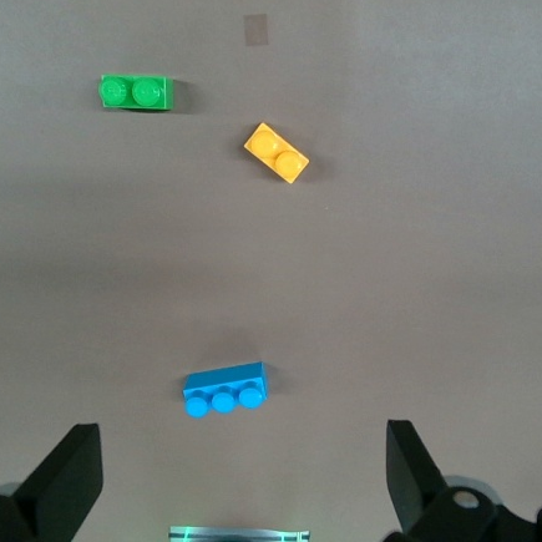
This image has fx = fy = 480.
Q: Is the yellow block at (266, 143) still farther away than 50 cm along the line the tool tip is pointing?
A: No.
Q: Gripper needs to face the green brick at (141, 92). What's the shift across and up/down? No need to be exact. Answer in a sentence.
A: The sideways and vertical offset from the gripper's axis to the green brick at (141, 92) is 12 cm to the left and 18 cm up.
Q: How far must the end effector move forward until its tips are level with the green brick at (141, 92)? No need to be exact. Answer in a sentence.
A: Counting only the direction the gripper points, the green brick at (141, 92) is ahead of the jaw tips by 32 cm.
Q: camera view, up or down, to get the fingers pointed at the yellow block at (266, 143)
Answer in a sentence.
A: In the camera picture, the vertical way to aim at the yellow block at (266, 143) is up.
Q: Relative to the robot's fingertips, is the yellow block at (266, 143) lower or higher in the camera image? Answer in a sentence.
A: In the camera image, the yellow block at (266, 143) appears higher than the robot's fingertips.
